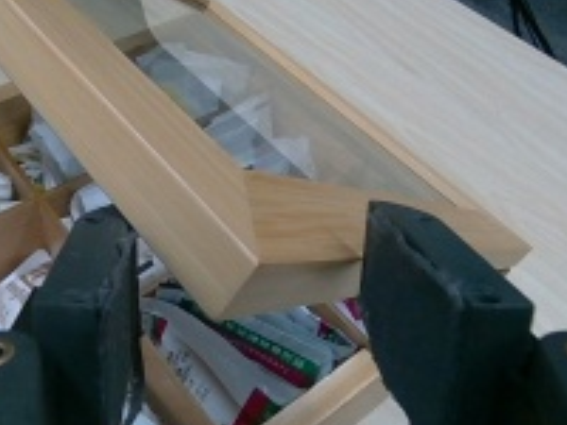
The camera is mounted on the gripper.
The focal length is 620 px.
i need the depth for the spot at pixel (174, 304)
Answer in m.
It's 0.237 metres away.
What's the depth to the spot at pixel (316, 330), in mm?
244 millimetres or so.
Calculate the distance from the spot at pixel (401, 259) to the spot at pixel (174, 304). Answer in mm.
Around 165 millimetres.
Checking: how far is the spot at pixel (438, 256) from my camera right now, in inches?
It's roughly 3.2 inches from the lens.
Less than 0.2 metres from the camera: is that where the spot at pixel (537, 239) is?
No.
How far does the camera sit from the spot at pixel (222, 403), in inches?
Its depth is about 9.4 inches.
